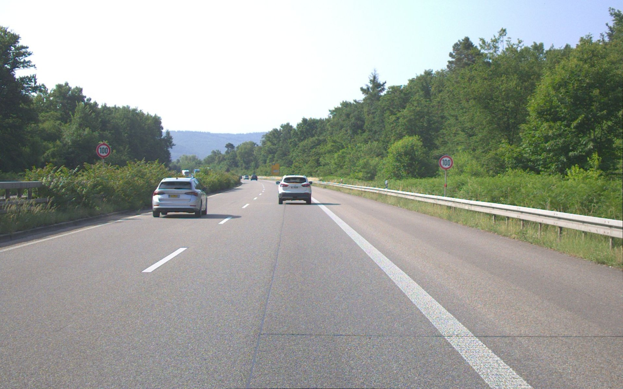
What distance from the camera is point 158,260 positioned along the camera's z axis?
19.8 metres

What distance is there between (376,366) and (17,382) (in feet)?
9.21

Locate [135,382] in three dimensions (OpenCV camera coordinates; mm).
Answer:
(-1292, 1415, 8261)

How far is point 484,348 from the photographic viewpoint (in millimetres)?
10042

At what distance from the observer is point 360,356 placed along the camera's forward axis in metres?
9.63

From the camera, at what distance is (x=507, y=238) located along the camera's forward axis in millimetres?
27843

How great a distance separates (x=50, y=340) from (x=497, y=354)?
405cm

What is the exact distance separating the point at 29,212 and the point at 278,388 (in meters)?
21.8

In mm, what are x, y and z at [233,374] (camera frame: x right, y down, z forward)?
(-593, 1421, 8658)

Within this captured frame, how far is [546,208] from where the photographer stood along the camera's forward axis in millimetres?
29221

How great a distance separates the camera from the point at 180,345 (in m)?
10.1

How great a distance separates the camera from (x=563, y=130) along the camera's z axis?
5356 centimetres

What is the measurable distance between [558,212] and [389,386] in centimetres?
1789

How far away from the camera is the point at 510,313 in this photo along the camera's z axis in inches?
493

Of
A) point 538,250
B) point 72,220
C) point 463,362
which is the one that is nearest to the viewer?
point 463,362

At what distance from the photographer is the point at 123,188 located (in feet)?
150

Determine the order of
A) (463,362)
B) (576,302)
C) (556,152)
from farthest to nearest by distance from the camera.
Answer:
(556,152), (576,302), (463,362)

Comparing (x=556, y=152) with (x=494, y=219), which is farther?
(x=556, y=152)

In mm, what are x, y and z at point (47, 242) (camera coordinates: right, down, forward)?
(-5959, 1174, 25301)

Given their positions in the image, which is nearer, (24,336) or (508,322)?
(24,336)

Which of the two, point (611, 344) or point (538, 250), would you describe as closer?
point (611, 344)

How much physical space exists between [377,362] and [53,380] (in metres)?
2.67

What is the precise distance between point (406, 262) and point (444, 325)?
8.22 meters
